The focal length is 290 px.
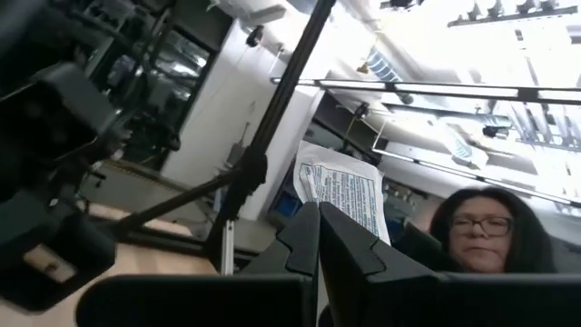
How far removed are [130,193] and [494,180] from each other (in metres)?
4.831

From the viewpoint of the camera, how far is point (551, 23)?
1.951m

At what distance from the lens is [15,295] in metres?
0.186

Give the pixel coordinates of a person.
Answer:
(487, 238)

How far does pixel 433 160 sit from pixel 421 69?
1907 millimetres

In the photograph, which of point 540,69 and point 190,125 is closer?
point 540,69

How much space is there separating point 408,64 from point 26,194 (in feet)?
11.818

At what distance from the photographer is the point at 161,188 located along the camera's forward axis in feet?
13.769

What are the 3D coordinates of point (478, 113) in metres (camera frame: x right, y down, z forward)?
(2.096, -0.585, 3.277)

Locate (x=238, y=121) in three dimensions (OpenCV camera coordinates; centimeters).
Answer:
(-88.8, -73.3, 482.1)

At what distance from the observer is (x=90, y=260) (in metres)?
0.196

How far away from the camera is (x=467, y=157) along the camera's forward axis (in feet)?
13.542

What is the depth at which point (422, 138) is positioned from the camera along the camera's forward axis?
463.1 centimetres

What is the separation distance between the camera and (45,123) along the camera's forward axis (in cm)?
17.5

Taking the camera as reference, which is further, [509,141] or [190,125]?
[190,125]

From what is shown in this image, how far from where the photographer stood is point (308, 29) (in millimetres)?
690

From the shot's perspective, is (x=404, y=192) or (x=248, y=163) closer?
(x=248, y=163)

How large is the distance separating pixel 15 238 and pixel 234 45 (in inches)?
193.41
